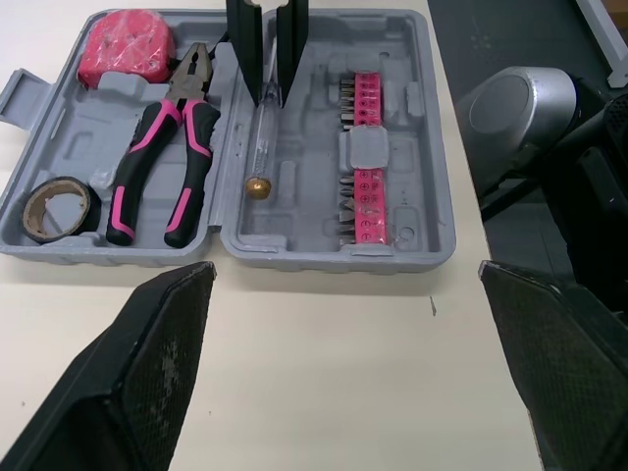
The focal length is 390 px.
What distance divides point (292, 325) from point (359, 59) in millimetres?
176

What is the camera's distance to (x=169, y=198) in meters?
0.222

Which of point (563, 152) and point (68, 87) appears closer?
point (68, 87)

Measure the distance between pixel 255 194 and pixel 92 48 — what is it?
0.169m

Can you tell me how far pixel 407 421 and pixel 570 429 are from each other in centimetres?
12.2

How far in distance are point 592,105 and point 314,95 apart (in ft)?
0.768

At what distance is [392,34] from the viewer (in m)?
0.279

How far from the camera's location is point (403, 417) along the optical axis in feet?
0.583

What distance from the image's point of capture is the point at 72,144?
0.801ft

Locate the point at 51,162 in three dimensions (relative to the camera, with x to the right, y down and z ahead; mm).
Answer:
(-163, -45, 234)

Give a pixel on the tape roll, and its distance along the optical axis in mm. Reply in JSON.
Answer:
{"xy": [57, 209], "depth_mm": 217}

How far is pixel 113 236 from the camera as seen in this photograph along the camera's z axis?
0.201 meters

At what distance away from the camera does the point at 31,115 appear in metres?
0.236

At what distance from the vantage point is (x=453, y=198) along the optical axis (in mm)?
228

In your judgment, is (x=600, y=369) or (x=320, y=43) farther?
(x=320, y=43)

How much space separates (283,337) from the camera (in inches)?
7.69

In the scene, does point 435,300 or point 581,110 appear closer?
point 435,300

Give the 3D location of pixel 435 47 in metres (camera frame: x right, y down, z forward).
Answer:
(0.088, -0.141, 0.287)
